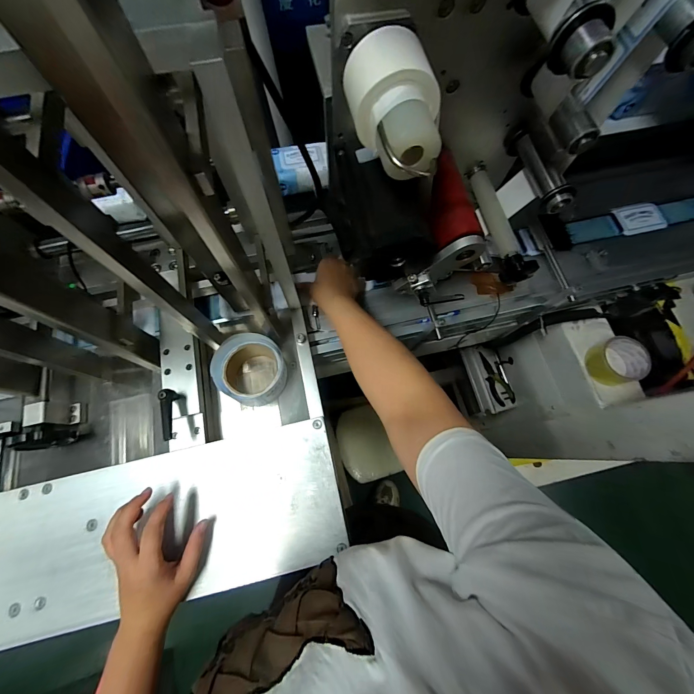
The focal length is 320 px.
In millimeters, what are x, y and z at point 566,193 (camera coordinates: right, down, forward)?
(270, -189, 395)

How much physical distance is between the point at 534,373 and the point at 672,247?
1.157ft

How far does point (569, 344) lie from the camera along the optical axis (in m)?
0.662

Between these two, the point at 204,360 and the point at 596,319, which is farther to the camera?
the point at 596,319

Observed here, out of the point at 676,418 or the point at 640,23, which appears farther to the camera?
the point at 676,418

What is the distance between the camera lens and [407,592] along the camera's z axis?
9.02 inches

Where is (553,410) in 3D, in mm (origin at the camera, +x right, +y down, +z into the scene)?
(488, 150, 761)

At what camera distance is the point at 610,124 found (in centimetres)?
76.7

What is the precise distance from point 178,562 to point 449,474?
0.339 m

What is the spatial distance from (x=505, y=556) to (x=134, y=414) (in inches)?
21.10

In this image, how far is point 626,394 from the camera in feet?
2.017

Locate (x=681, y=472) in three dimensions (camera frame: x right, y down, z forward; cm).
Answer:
(121.2, 45.6, 116.4)

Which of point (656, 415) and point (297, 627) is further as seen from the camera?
point (656, 415)

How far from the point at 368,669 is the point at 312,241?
0.596 m

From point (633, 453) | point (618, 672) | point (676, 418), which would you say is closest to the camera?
point (618, 672)

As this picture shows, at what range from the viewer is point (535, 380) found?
2.635 feet

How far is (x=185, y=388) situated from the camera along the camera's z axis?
0.476 meters

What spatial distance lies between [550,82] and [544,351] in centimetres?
58.0

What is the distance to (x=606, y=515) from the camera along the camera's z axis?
4.620 ft

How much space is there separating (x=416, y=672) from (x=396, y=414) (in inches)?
8.15

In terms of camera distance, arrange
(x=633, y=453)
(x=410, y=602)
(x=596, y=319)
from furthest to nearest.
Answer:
(x=596, y=319)
(x=633, y=453)
(x=410, y=602)

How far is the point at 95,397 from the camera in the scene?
0.519 m

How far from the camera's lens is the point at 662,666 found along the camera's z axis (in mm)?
142
